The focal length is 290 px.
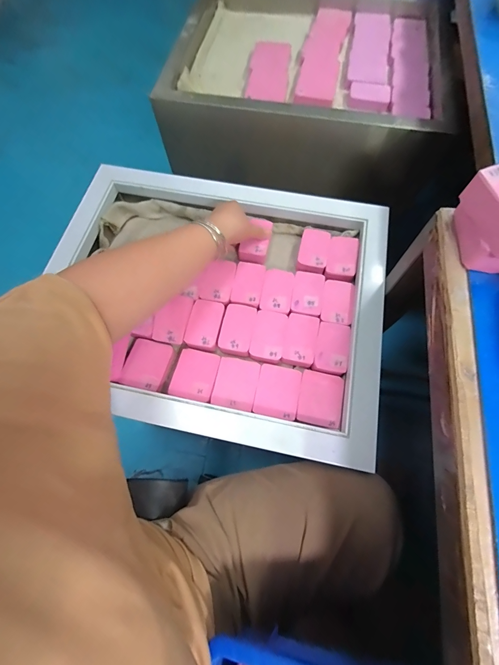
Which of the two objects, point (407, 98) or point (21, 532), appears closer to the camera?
point (21, 532)

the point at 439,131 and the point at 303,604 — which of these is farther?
the point at 439,131

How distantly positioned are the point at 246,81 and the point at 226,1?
26.5cm

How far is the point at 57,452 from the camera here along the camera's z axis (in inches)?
6.79

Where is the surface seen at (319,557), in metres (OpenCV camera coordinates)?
(0.083, 0.266, 0.345)

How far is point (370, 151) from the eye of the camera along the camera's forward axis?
20.16 inches

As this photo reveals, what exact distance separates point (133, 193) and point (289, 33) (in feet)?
1.613

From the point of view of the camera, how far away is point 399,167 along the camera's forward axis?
1.665 feet

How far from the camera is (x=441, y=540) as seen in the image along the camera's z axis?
22.2 centimetres

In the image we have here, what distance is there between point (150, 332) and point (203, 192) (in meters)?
0.265

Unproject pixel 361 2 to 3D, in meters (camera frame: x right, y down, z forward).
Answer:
(0.236, -0.699, 0.617)

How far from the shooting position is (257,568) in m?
0.343

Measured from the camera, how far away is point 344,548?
0.347 m

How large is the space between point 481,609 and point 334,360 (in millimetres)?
263

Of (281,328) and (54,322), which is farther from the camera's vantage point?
(281,328)

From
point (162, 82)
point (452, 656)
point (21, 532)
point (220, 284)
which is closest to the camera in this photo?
point (21, 532)

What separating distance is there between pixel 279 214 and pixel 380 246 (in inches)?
6.80

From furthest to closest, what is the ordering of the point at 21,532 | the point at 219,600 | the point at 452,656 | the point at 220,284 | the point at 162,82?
the point at 162,82
the point at 220,284
the point at 219,600
the point at 452,656
the point at 21,532

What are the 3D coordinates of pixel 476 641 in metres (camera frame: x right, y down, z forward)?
(0.134, 0.181, 0.172)

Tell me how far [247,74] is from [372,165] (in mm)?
296

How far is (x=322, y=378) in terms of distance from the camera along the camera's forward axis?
0.405 metres

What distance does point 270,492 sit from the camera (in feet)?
1.255

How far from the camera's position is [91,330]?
0.249 m
